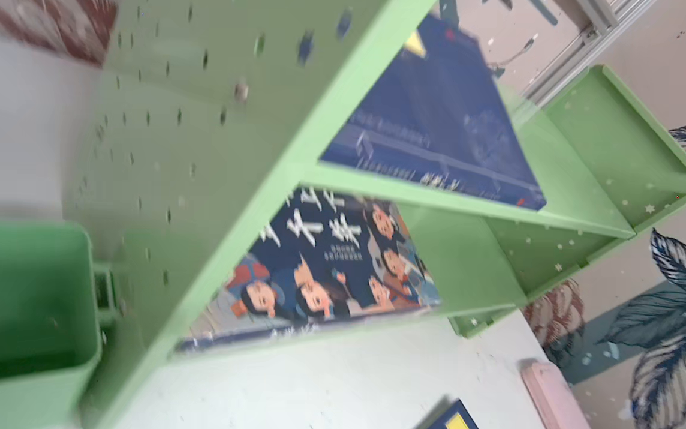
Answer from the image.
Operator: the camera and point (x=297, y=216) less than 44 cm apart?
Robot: yes
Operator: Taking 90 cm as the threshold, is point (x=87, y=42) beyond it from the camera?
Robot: no
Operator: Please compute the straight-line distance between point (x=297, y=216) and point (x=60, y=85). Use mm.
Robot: about 328 mm
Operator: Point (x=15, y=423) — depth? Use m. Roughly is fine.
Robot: about 0.24 m
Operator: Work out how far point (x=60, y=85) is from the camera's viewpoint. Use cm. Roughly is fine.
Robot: about 46 cm
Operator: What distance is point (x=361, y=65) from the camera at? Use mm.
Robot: about 110 mm
